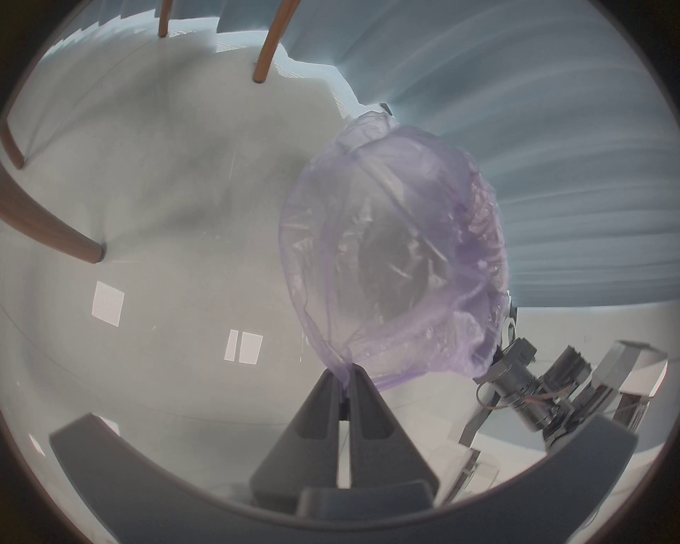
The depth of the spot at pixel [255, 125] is 25 centimeters.
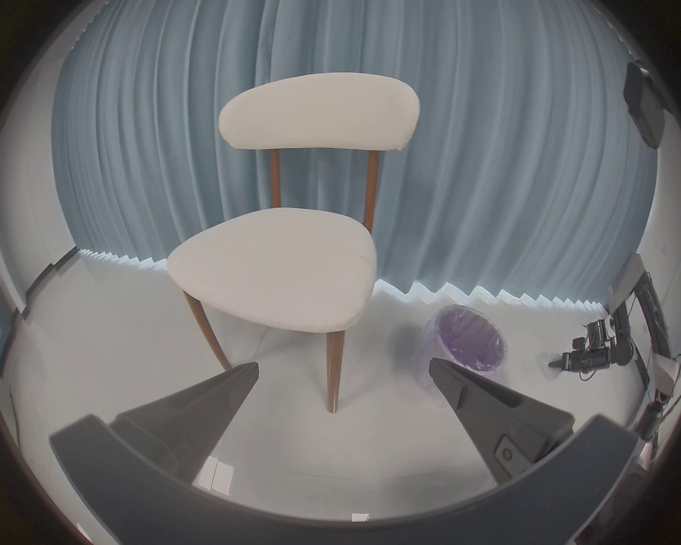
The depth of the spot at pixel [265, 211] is 46 centimeters.
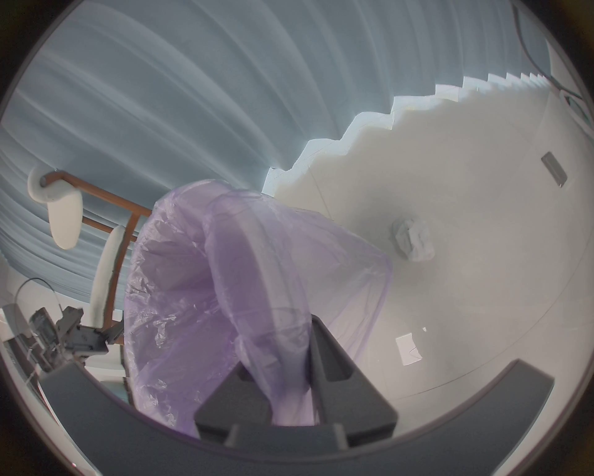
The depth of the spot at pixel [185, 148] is 46 centimeters.
